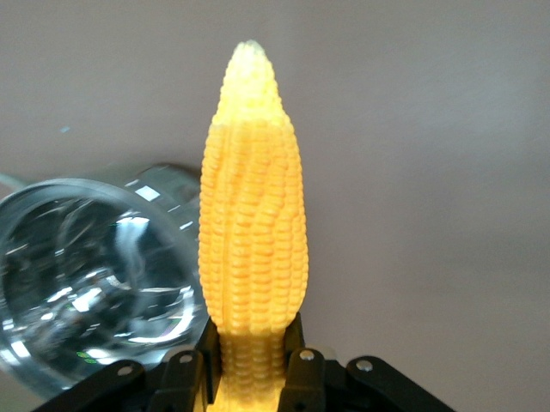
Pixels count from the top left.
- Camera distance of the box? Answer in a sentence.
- No box in view, so I can't say.
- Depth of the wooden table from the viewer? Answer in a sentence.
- I don't see the wooden table anywhere in the frame.
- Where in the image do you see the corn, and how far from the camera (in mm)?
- (254, 223), 131 mm
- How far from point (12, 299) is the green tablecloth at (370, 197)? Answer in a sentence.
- This image doesn't seem to have a green tablecloth in it.
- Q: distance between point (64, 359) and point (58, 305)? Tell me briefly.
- About 56 mm, straight-line.
